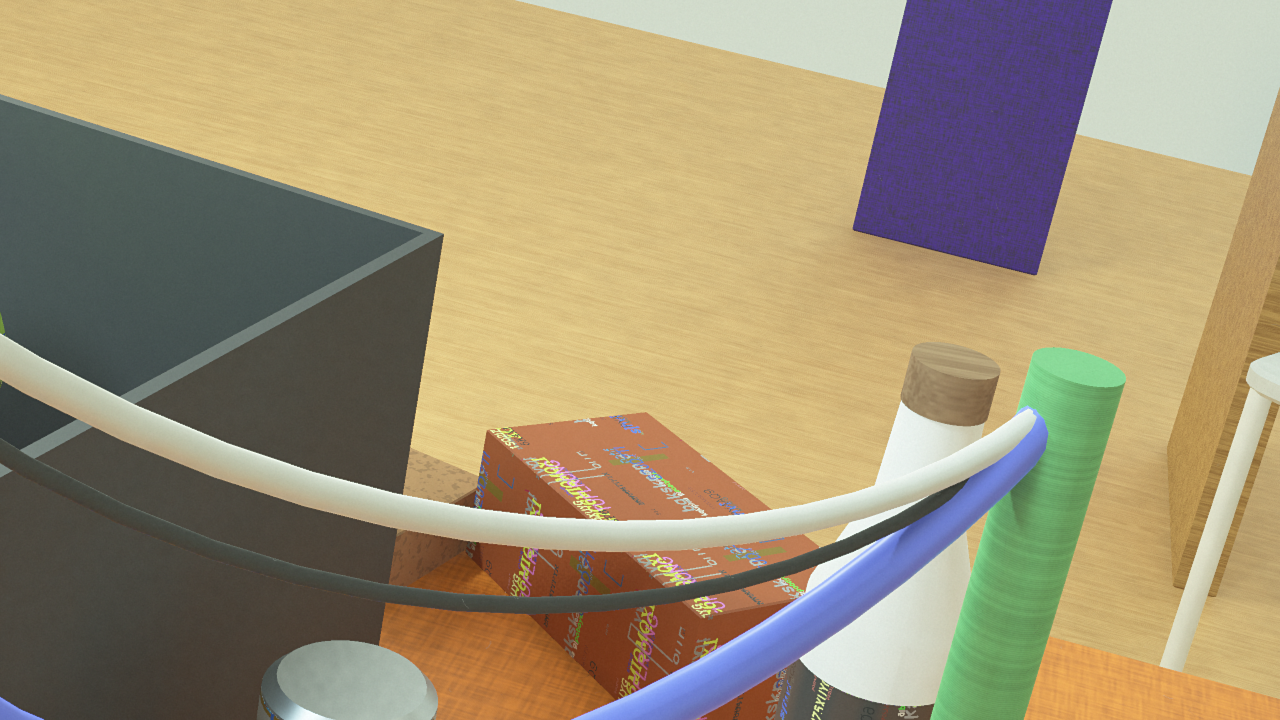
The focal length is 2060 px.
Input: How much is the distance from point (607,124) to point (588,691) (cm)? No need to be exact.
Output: 368 cm
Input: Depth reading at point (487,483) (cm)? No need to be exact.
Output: 96 cm
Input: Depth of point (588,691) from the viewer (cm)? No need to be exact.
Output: 89 cm
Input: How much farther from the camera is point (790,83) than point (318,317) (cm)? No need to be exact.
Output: 449 cm
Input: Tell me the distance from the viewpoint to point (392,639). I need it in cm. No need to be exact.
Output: 90 cm
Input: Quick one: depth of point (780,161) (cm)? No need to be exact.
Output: 449 cm
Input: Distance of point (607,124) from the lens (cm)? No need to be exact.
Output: 451 cm
